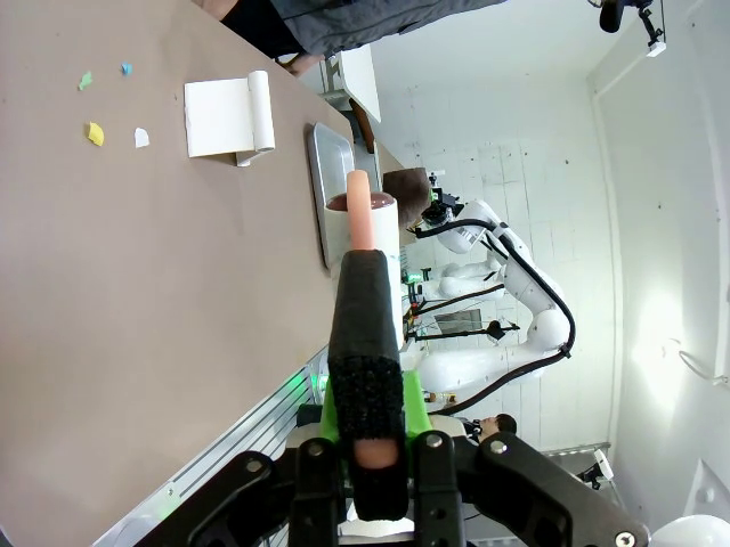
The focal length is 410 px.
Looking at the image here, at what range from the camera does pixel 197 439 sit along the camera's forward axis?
0.437 metres

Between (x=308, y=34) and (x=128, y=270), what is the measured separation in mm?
669

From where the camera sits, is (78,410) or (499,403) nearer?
(78,410)

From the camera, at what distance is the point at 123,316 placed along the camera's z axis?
0.349m

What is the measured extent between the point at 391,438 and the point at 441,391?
100.0cm

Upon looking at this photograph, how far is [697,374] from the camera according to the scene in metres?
2.133

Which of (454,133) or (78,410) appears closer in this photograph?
(78,410)

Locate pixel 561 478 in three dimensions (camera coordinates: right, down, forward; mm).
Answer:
(46, 45, 87)

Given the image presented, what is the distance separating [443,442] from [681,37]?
2834 millimetres

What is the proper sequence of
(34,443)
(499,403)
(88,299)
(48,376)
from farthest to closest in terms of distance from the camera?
(499,403) → (88,299) → (48,376) → (34,443)

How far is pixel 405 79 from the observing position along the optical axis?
377.9cm

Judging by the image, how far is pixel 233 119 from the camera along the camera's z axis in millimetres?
478

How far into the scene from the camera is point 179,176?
44.6 centimetres

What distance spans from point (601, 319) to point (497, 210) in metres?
1.564

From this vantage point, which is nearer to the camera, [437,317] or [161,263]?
[161,263]

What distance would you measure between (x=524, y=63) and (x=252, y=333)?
12.246 feet

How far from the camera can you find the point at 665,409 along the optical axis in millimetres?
2677

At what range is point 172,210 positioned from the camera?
43.4 cm

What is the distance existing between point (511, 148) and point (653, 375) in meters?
2.519

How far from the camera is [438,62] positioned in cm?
336.2

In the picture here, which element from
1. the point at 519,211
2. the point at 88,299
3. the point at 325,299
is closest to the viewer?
the point at 88,299

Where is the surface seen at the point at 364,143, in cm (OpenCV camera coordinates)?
(-9.4, -165.6, 428.4)

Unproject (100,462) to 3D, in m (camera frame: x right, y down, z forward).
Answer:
(-0.244, 0.150, 0.292)
